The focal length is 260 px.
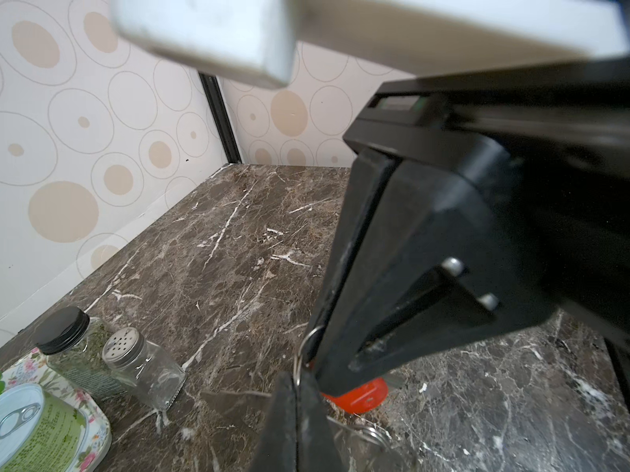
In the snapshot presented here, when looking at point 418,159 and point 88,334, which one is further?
point 88,334

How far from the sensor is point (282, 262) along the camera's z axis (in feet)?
1.337

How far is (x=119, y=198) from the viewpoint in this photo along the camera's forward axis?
0.526 m

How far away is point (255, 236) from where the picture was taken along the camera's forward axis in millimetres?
465

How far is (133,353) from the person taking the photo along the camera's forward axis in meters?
0.226

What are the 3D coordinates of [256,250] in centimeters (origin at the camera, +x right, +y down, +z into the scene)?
(-10.0, 2.3, 43.6)

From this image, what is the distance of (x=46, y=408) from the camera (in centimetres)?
22.2

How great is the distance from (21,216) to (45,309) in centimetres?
15.5

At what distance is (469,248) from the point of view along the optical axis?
6.8cm

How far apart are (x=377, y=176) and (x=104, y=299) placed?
1.630ft

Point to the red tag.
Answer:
(363, 395)

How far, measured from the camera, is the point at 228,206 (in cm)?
55.9

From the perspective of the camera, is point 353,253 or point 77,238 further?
point 77,238

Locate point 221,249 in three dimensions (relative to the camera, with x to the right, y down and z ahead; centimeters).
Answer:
(-16.6, 2.2, 45.2)

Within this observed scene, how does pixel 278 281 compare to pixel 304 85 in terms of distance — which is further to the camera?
pixel 304 85

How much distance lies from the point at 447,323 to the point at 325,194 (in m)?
0.448

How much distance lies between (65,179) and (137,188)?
131 millimetres

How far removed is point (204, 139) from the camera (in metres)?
0.704
